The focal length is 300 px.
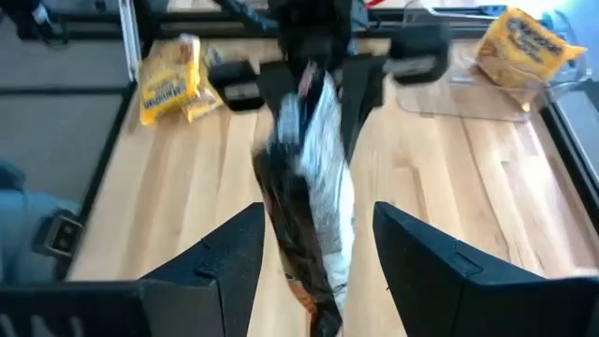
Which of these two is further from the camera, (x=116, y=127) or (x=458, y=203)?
(x=116, y=127)

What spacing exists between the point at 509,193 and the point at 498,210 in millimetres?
36

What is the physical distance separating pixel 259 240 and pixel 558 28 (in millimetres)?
575

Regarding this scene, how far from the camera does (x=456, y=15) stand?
2.002 feet

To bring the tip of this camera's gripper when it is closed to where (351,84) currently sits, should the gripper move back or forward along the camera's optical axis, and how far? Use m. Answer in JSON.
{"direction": "forward", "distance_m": 0.105}

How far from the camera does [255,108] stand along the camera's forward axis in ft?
0.927

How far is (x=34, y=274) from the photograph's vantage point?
0.380 meters

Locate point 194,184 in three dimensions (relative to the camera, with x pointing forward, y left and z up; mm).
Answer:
(466, 159, -26)

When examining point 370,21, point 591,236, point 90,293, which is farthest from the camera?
point 370,21

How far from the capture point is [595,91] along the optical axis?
50.9cm

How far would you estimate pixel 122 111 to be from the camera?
54.0 centimetres

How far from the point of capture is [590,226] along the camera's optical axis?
419mm

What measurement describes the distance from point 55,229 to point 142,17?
0.422 m

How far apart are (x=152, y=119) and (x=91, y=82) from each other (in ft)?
0.645

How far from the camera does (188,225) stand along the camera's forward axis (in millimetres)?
434

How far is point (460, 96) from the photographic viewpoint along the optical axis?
53.8cm

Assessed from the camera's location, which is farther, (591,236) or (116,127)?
(116,127)

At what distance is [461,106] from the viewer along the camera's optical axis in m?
0.527

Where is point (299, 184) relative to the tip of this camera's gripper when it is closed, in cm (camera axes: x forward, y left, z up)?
(0.8, 1.0, 1.2)

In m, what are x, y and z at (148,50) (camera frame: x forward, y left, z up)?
(0.606, 0.299, 0.237)

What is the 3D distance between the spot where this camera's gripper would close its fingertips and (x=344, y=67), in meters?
0.139

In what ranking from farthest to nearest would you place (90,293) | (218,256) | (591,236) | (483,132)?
1. (483,132)
2. (591,236)
3. (218,256)
4. (90,293)

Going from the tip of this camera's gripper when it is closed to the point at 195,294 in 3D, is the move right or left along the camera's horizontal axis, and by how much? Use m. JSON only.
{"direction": "left", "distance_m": 0.028}

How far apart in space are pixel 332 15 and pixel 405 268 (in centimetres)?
19.8

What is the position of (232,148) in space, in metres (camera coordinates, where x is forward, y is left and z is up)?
(0.498, 0.106, 0.032)

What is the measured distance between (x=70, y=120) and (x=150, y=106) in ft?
0.594

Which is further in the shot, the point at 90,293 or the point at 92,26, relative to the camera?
the point at 92,26
